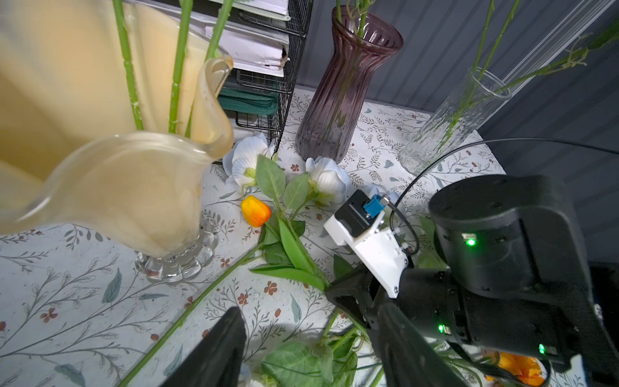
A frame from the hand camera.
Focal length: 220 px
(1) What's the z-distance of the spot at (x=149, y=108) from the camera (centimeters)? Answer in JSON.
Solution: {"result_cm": 18}
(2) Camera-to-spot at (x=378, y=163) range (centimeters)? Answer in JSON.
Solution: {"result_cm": 47}
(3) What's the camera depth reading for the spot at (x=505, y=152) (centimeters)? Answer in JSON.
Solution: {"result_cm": 64}
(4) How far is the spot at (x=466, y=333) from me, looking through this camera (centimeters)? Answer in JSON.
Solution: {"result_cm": 17}
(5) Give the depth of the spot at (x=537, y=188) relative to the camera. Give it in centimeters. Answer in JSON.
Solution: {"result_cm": 13}
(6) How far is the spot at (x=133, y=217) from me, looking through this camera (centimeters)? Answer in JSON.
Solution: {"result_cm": 13}
